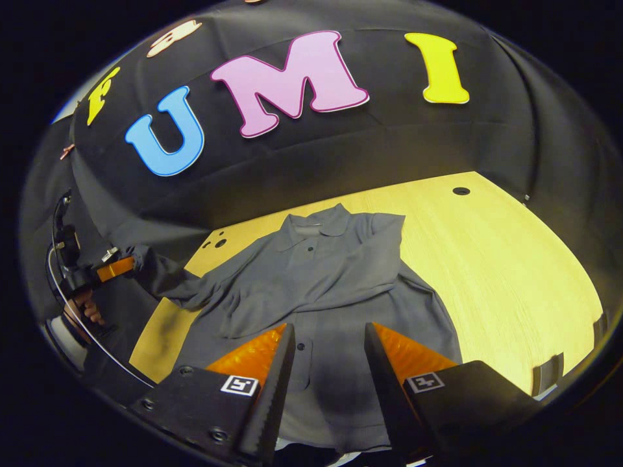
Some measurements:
**Judge whether the surface at (381,155) lies more than 0.2 metres away from the camera. Answer yes or no.**
Yes

**Looking at this photo, would you say the surface at (415,149) is nearer to the camera than the surface at (357,86)? Answer yes or no.**
No

**The surface at (236,145) — depth?**
0.522 metres

**Please report the distance between the lens and the surface at (436,203).**
0.487 metres

